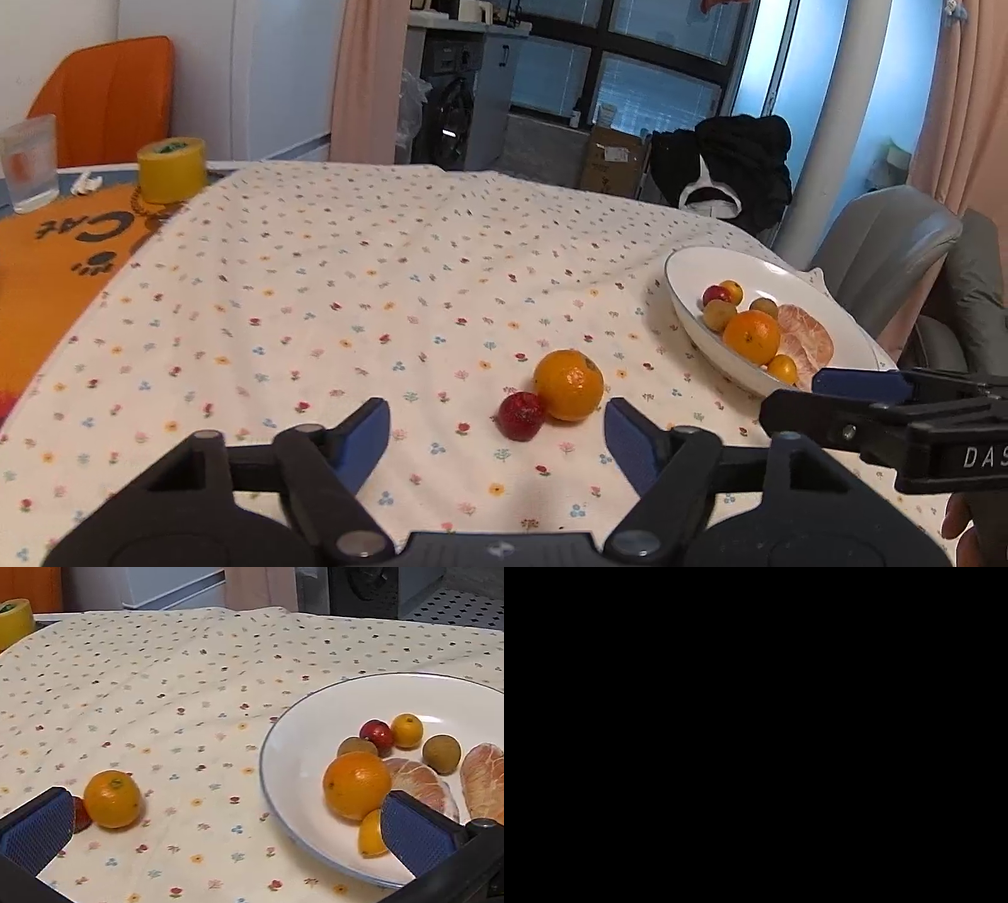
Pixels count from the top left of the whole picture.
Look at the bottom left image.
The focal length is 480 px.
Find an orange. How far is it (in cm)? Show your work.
Pixel: (113, 798)
Edge pixels: (99, 773), (127, 828)
Span in the image = sqrt((127 - 99)**2 + (828 - 773)**2) = 62 px
Real span ~ 4.1 cm
Depth = focal length * real span / span in the image = 480 * 4.1 / 62 = 31.7 cm
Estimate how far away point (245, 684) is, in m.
0.45
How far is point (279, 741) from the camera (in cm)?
31.7
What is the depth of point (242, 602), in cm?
138.1
